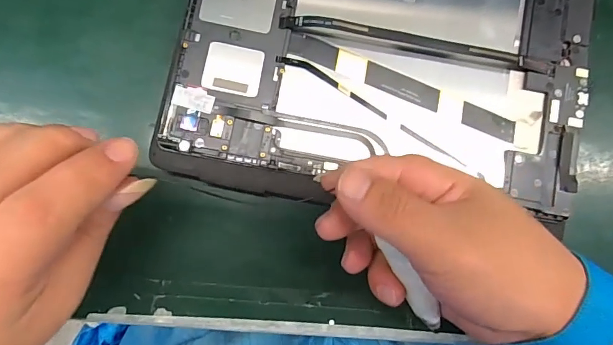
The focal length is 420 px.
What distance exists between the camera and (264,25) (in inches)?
9.39

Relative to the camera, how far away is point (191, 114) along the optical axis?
0.233m

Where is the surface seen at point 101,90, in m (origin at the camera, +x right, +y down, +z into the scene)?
(-0.124, -0.050, 0.254)

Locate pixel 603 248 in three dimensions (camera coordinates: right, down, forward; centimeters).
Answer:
(19.4, 4.9, 27.7)

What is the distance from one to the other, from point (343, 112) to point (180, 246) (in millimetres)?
127

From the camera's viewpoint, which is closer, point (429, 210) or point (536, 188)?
point (429, 210)

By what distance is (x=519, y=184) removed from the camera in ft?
0.803

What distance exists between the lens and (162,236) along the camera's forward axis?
25.8 centimetres

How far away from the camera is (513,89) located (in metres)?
0.252

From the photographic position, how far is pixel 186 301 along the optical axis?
259 mm

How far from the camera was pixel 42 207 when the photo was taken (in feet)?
0.436

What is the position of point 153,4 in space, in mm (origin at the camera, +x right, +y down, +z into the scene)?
(-96, -106, 257)

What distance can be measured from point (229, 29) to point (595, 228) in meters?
0.267

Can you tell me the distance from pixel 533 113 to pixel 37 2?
30.9cm

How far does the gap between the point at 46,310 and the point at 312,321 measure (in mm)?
150

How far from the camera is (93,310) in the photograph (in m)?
0.252

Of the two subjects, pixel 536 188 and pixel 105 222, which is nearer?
pixel 105 222

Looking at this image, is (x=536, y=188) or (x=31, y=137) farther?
(x=536, y=188)

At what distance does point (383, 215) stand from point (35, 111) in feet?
0.711

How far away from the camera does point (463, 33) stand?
0.247m

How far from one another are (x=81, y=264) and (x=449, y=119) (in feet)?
0.656
